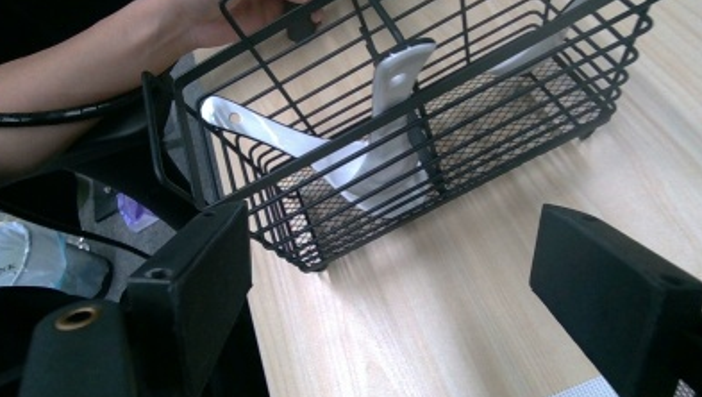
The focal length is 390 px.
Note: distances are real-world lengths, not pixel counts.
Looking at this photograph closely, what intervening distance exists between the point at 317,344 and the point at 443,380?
0.080 metres

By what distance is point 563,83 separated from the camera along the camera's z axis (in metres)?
0.259

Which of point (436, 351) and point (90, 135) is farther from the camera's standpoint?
point (90, 135)

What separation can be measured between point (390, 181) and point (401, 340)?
3.89 inches

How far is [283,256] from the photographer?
222 mm

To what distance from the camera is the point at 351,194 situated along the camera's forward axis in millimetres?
214

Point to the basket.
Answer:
(422, 115)

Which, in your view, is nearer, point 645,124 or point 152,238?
point 645,124

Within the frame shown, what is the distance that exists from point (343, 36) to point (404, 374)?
0.279 m

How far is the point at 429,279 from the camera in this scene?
9.49 inches

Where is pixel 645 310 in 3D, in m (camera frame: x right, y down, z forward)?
(0.050, 0.019, 0.065)

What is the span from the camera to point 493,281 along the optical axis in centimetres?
22.9

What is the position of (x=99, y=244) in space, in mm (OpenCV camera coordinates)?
(-792, 143, 1221)

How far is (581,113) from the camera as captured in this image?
0.228m

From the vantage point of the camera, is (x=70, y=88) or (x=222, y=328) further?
(x=70, y=88)

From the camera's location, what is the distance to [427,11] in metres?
0.330

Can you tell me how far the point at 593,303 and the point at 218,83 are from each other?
37.7cm

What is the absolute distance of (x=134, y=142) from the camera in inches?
13.77
